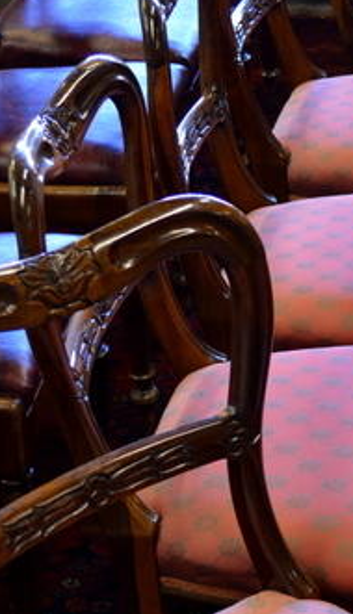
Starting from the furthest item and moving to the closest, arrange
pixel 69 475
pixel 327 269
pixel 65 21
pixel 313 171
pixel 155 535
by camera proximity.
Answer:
pixel 65 21, pixel 313 171, pixel 327 269, pixel 155 535, pixel 69 475

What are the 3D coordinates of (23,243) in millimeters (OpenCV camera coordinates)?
(-124, -50, 1063)

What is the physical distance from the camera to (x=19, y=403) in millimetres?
1409

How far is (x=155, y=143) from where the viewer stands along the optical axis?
1359mm

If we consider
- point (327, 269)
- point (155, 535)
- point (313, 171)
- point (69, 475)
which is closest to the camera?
point (69, 475)

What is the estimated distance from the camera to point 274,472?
1.21m

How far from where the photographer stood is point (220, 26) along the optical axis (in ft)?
5.05

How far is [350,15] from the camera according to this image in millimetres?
2117

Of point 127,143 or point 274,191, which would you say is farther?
point 274,191

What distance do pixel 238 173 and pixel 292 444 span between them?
1.64ft

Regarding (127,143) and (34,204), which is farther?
(127,143)

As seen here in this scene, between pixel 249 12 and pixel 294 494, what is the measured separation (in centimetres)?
79

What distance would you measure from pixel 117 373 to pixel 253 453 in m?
1.06

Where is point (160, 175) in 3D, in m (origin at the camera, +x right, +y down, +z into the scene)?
(-0.02, -0.14, 1.36)

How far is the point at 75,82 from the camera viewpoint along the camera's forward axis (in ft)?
3.70

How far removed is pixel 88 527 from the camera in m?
1.79

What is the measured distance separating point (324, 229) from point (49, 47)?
80 cm

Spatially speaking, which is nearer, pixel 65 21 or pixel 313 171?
pixel 313 171

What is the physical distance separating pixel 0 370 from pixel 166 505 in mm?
297

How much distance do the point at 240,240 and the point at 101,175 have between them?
884mm

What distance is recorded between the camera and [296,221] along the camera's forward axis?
5.36 ft

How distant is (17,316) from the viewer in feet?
2.96

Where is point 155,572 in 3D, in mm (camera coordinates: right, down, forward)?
(-20, 250, 1203)
